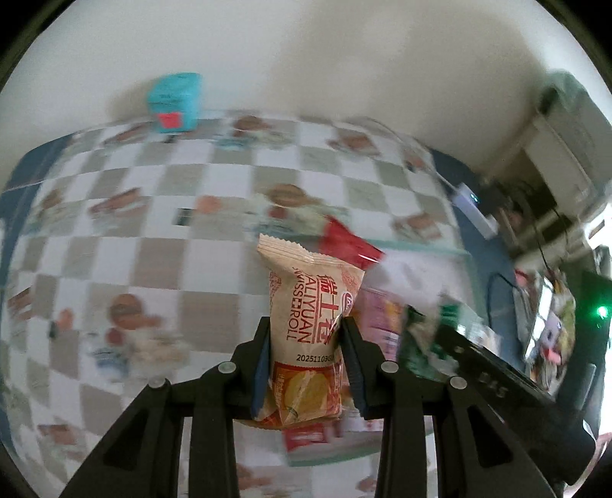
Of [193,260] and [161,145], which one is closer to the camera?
[193,260]

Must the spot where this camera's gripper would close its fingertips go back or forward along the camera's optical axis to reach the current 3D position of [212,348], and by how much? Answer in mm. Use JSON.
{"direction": "forward", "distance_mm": 78}

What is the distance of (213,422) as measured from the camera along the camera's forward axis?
51 millimetres

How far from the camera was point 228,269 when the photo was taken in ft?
0.800

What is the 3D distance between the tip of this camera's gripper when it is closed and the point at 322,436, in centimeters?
14.2

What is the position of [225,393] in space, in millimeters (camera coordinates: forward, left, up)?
(66, 26, -43)

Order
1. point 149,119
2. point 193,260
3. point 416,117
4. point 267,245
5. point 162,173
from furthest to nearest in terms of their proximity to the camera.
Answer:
point 416,117 > point 149,119 > point 162,173 > point 193,260 > point 267,245

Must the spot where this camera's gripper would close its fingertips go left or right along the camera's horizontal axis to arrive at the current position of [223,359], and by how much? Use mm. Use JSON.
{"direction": "left", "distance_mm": 80}

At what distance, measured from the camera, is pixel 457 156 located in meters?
0.476

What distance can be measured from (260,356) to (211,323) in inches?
6.15

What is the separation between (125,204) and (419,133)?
57.5cm

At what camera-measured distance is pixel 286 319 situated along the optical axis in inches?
3.97

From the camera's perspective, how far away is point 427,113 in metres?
0.375

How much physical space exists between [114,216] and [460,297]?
20.01 inches

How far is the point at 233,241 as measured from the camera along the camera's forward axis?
0.846 ft

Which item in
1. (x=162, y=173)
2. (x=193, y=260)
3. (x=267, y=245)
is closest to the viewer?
(x=267, y=245)

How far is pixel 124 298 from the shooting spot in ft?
0.662

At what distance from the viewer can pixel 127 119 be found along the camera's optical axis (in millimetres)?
301

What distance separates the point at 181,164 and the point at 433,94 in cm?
48.0

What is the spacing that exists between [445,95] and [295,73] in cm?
30.5

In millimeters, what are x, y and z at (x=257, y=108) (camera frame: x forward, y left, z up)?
(362, 89, 287)

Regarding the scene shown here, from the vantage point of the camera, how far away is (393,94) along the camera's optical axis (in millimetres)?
342

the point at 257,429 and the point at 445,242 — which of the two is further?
the point at 445,242

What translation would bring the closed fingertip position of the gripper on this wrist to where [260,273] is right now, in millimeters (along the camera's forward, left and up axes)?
(120, 48, 24)

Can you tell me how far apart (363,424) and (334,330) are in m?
0.152

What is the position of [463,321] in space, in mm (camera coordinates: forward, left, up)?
(212, -175, -64)

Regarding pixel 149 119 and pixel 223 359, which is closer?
pixel 223 359
